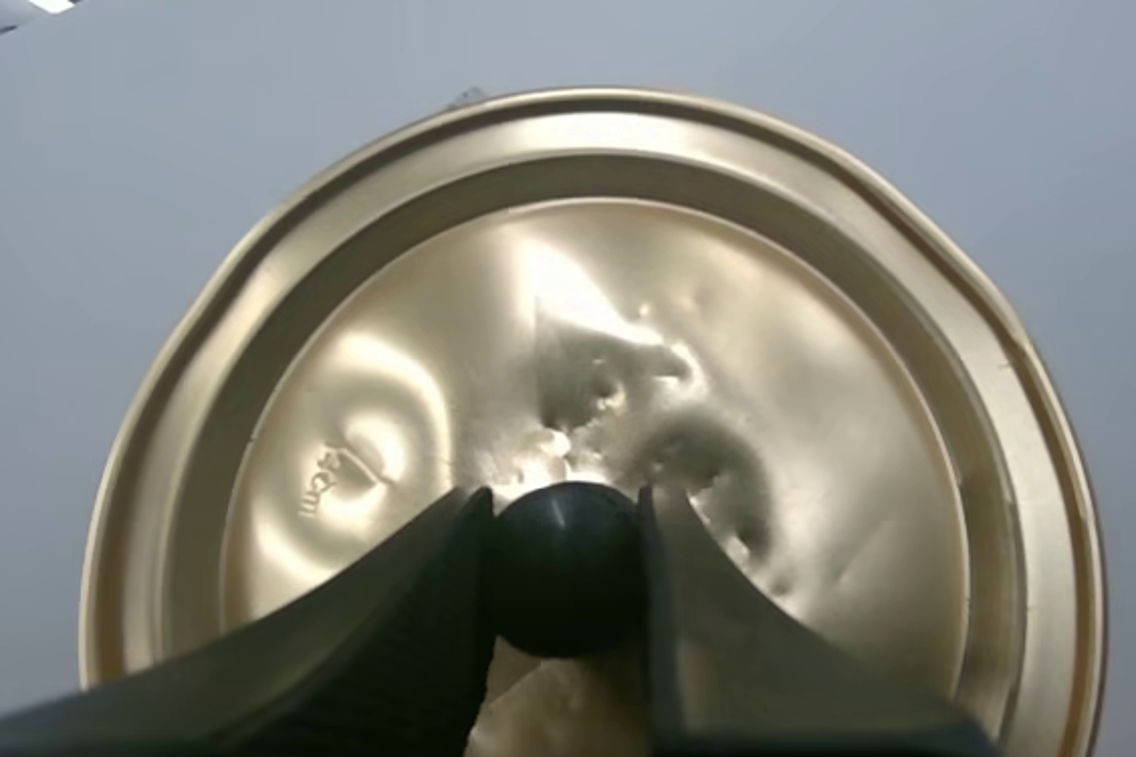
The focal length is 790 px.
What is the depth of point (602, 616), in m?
0.113
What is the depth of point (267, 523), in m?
0.148
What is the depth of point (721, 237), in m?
0.150
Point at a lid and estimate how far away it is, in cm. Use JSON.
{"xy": [618, 287], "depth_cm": 14.8}
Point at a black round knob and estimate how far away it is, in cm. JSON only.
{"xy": [563, 568], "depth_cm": 11.3}
